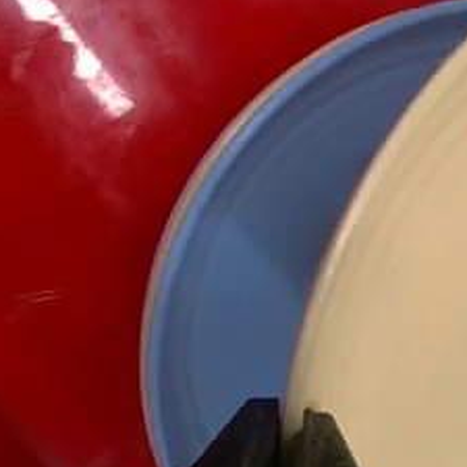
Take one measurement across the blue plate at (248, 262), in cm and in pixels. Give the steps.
Real size: about 13.1 cm
Opposite edges: (150, 441), (387, 17)
Size in pixels = sqrt((387 - 150)^2 + (441 - 17)^2) = 486 px
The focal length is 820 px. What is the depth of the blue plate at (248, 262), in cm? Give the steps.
Depth = focal length * real size / size in pixels = 820 * 13.1 / 486 = 22.1 cm
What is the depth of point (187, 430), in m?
0.237
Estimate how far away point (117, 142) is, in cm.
23.8
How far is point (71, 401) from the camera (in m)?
0.255
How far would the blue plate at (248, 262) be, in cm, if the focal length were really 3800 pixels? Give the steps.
Depth = focal length * real size / size in pixels = 3800 * 13.1 / 486 = 102.4 cm
